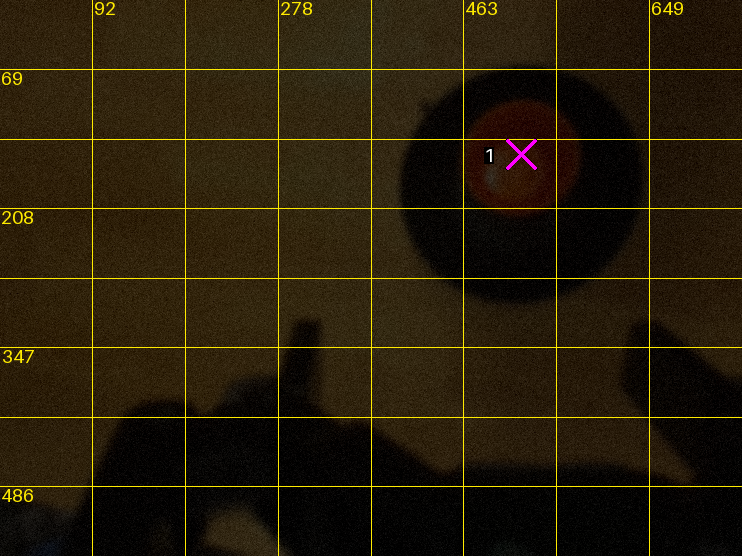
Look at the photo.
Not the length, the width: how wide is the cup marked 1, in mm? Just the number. 88
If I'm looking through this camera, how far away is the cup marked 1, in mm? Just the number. 461
